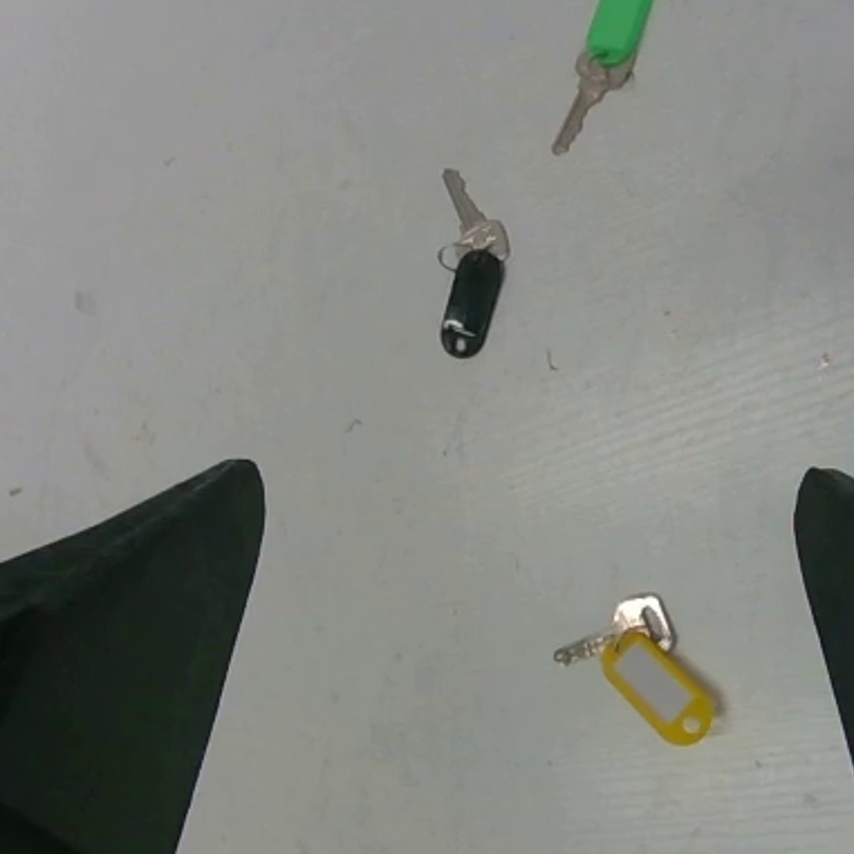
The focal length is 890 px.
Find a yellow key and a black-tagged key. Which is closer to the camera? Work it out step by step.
Yellow key: at (678, 709), depth: about 32.5 cm
Black-tagged key: at (478, 272), depth: about 38.9 cm
Depths: 32.5 < 38.9
Closer to the camera: yellow key
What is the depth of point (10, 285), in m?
0.556
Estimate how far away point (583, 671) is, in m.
0.357
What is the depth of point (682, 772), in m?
0.336
